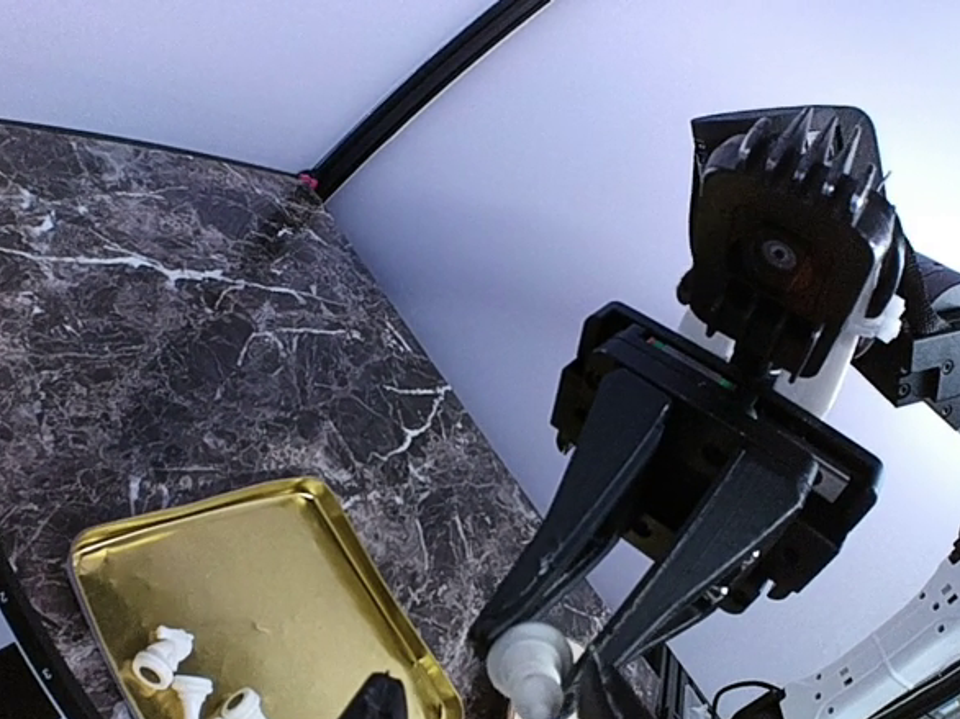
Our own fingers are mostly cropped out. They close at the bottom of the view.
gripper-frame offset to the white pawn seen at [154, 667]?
13.1 centimeters left, then 8.3 centimeters down, then 5.5 centimeters forward.
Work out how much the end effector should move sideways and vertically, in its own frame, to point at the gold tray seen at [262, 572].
11.6 centimeters left, then 10.6 centimeters down.
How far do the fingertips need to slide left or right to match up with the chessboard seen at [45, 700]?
15.4 centimeters left.
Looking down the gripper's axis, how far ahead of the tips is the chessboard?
1.6 centimeters.
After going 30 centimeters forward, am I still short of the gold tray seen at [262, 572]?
No.
